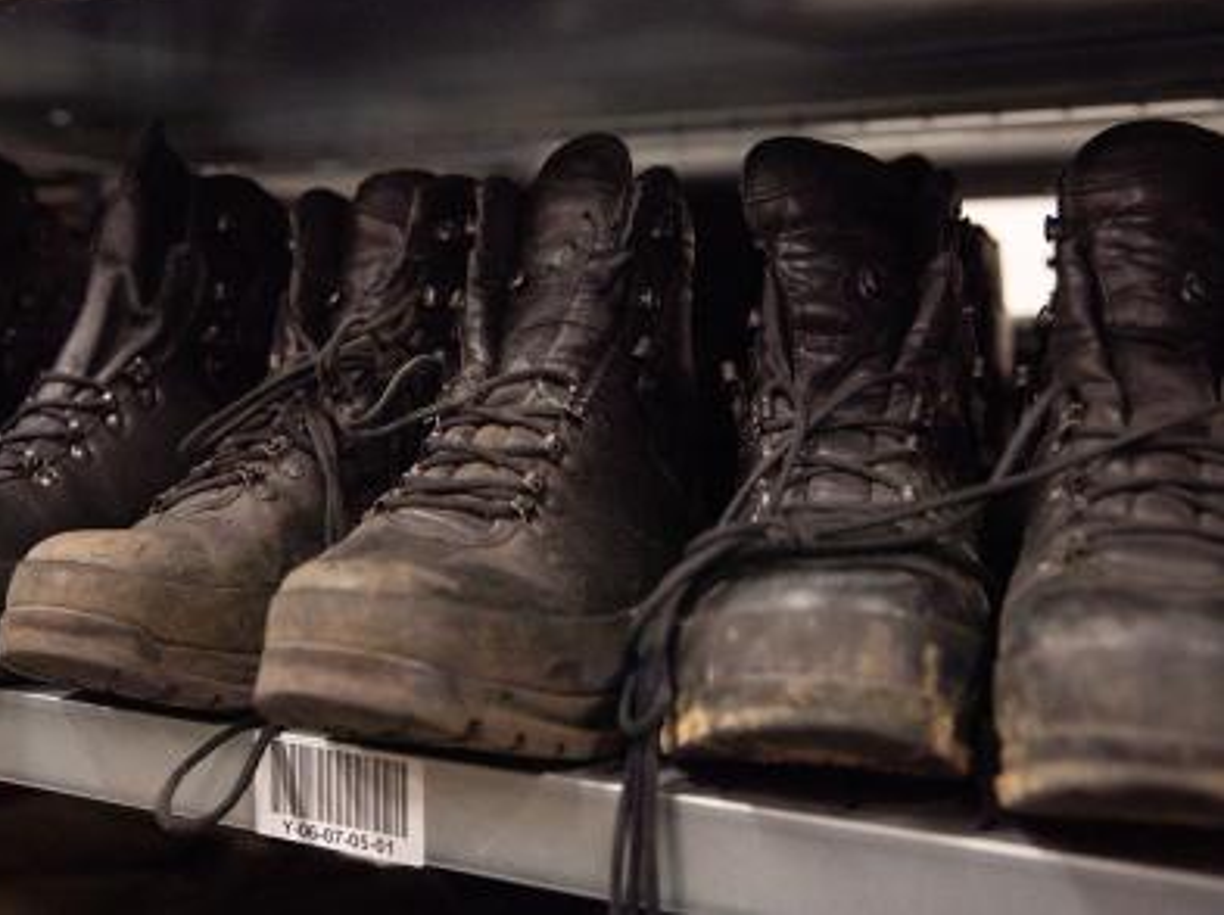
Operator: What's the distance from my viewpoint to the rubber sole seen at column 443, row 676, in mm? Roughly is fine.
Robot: 857 millimeters
